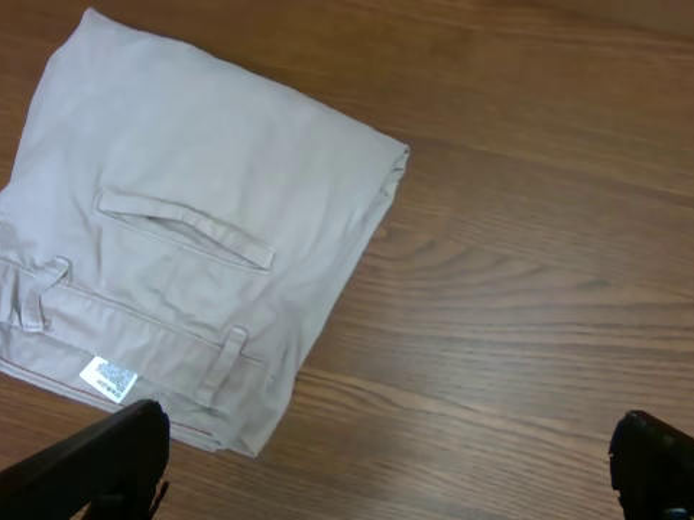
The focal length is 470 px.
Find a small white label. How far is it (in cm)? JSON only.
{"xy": [113, 380], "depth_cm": 32.3}
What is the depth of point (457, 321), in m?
0.371
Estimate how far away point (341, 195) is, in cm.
33.2
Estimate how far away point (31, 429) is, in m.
0.337
